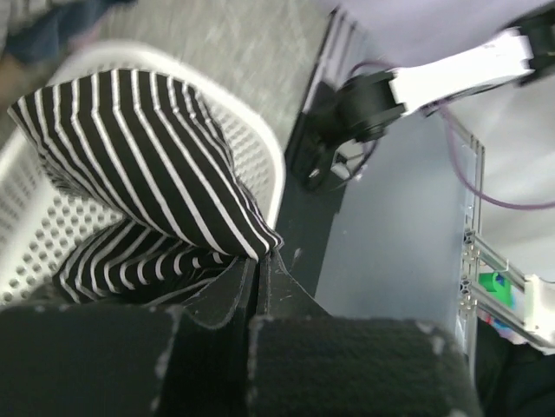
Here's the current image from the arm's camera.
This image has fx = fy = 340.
The spot at pixel column 312, row 254 has a depth from the camera of 20.2 inches.
Between the spot at pixel column 426, row 248 and the spot at pixel column 90, row 314, the one more in the foreground is the spot at pixel column 90, row 314.
The estimated depth of the spot at pixel column 375, row 283 from the camera is 23.1 inches.
In this image, the depth of the spot at pixel column 393, row 186 is roughly 26.3 inches.
Of the spot at pixel column 552, row 201 and the spot at pixel column 447, row 241, the one in front from the camera's view is the spot at pixel column 447, row 241.
From the spot at pixel column 426, row 248 to the spot at pixel column 90, row 314 it is 29.2 inches.
The spot at pixel column 312, row 254 lies at a distance from the spot at pixel column 447, row 241 of about 15.8 inches.
The estimated distance from the spot at pixel column 393, row 186 to the spot at pixel column 552, row 201 is 33.3 inches.
